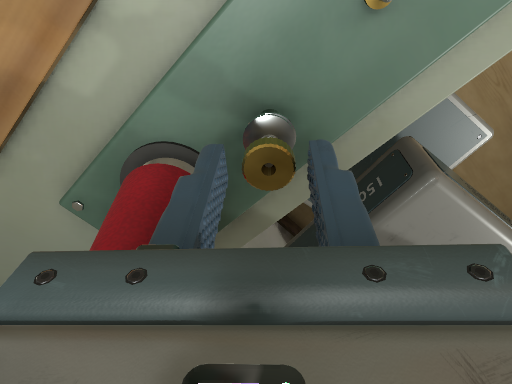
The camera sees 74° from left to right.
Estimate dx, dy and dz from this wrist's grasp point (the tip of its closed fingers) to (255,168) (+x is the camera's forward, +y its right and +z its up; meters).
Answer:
(-0.006, -0.005, -0.004)

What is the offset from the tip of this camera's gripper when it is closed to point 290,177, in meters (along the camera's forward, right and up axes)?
(-0.004, 0.011, -0.008)

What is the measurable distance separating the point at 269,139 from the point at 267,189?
24mm

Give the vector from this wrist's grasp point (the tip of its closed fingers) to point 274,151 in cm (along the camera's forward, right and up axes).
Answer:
(-1.2, 0.3, 0.3)

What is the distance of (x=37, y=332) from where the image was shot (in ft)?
0.21

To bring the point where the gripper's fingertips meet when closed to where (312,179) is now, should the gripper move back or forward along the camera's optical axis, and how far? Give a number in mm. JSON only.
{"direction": "back", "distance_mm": 26}

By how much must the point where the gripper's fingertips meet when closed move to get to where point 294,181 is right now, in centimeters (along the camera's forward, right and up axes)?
(8.1, 2.2, -0.8)

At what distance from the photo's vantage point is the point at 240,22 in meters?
0.18

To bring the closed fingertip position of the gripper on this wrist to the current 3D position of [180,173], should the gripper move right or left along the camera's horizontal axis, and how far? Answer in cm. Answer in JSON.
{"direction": "left", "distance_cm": 5.0}

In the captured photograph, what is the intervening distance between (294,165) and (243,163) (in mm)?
23

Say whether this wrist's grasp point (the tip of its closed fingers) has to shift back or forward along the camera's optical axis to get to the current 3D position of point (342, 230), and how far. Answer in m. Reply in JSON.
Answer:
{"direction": "back", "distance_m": 0.063}

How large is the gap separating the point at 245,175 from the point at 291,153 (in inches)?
0.93

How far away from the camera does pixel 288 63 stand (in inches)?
7.34

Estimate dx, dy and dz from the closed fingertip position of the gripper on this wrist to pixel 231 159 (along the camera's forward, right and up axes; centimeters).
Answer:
(5.8, -2.1, 0.6)

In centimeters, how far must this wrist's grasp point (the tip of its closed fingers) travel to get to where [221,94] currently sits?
6.0

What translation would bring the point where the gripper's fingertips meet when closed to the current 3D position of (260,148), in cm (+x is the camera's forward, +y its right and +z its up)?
(-1.2, -0.3, 0.4)

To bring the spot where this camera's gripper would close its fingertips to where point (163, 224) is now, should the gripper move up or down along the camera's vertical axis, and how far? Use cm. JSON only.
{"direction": "down", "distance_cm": 2.6}

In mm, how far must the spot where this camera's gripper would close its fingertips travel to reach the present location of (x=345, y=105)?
68

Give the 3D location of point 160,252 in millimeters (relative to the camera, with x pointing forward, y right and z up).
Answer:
(79, -22, -14)

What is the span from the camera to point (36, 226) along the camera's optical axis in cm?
28.0
